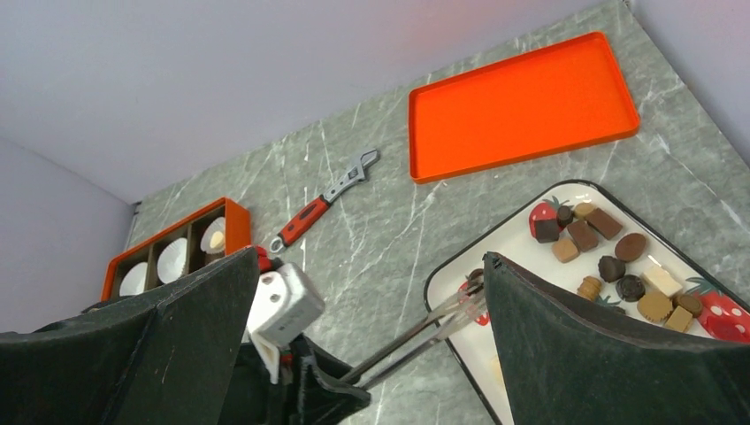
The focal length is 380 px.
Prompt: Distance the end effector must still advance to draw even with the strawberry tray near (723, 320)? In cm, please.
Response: 7.5 cm

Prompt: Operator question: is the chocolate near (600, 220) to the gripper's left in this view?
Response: no

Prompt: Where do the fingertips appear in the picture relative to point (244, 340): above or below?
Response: above

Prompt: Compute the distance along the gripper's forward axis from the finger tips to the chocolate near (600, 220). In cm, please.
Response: 20.1 cm

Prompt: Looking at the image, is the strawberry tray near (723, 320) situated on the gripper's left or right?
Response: right

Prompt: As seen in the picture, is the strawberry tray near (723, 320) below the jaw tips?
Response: yes

